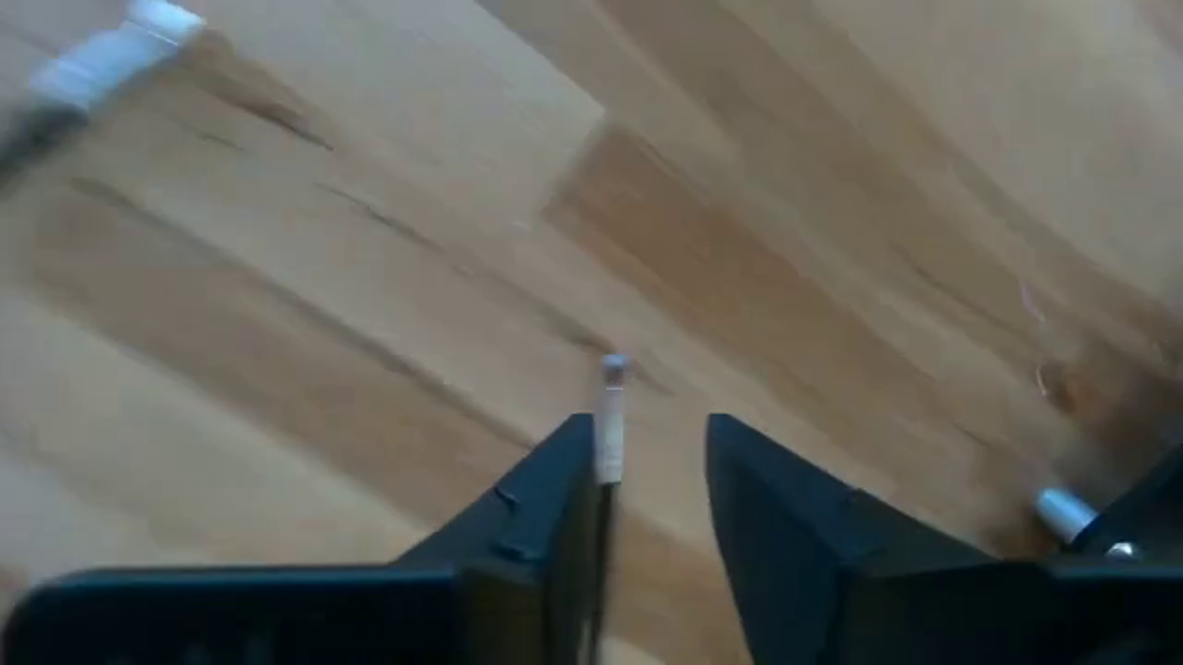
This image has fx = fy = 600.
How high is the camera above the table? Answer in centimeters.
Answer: 16.2
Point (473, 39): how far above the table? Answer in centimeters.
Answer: 0.0
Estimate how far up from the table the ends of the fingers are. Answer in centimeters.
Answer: 6.4
